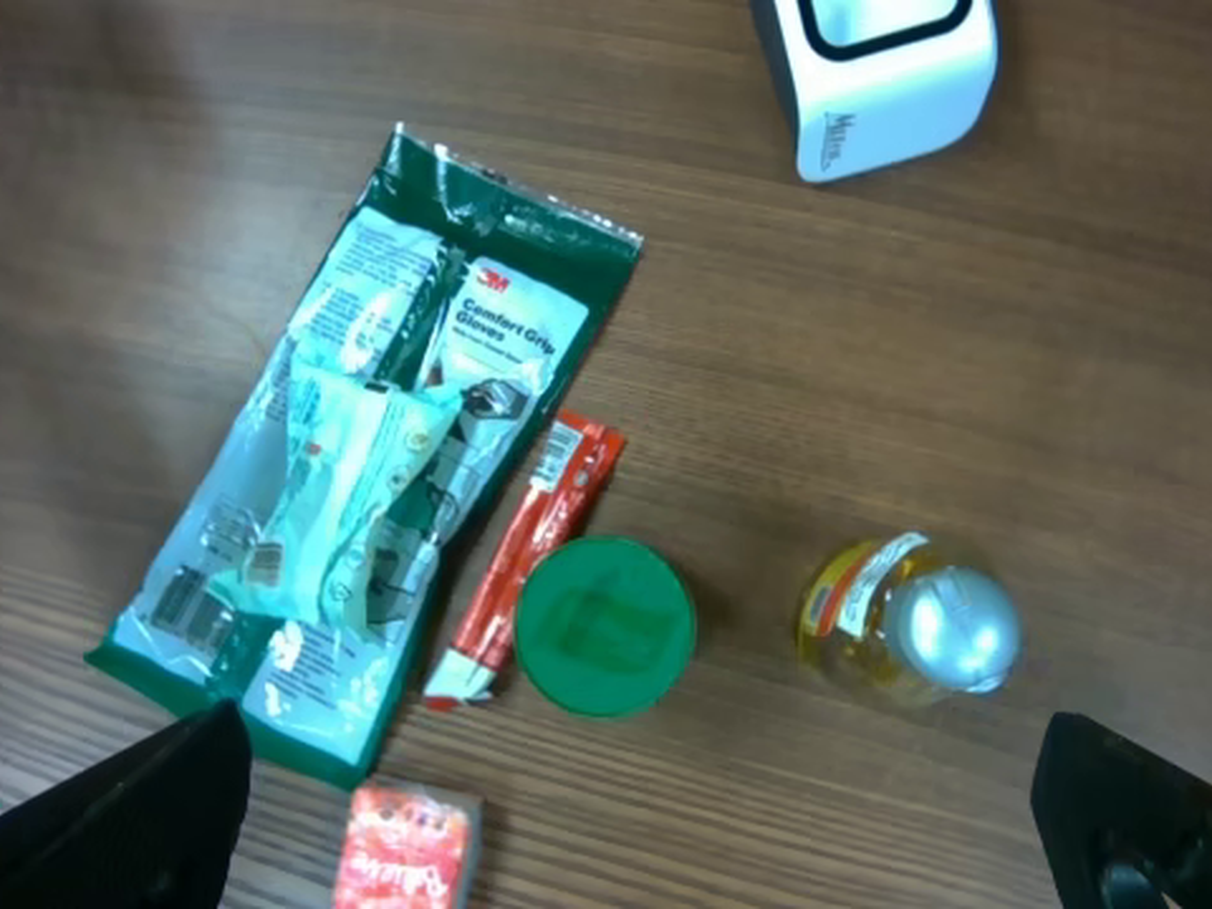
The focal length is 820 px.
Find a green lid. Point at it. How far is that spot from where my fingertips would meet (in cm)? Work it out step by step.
Where the fingertips would meet: pixel (638, 754), depth ≈ 9.5 cm
Green lid: pixel (607, 607), depth ≈ 29.9 cm
Forward = object depth - fingertip depth = 29.9 - 9.5 = 20.4 cm
Right of the fingertips ≈ -1.2 cm
Down from the fingertips ≈ 2.1 cm
Total distance = √(forward² + right² + down²) = √(20.4² + (-1.2)² + 2.1²) = 20.5 cm
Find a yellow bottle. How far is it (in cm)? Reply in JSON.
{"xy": [910, 619], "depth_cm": 21.3}
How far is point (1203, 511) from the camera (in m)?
0.368
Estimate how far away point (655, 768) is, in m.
0.369
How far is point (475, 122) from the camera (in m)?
0.426
